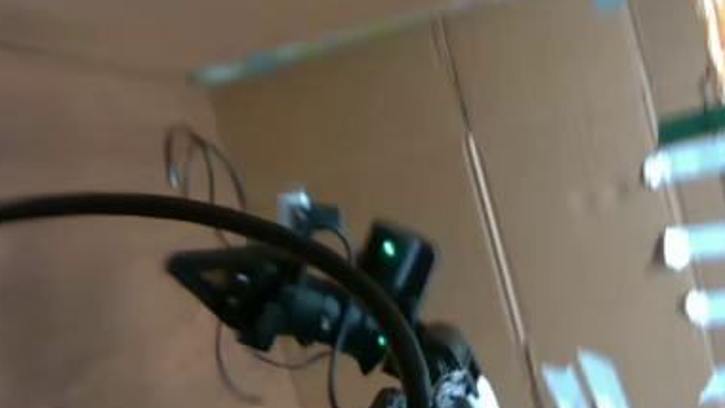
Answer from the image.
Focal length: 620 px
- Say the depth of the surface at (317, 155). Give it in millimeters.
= 1132
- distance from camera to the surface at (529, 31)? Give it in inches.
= 40.1
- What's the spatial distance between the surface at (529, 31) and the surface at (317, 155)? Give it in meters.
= 0.428
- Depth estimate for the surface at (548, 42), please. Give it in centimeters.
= 101.3
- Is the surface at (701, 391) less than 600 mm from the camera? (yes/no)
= No
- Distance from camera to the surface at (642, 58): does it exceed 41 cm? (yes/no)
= Yes
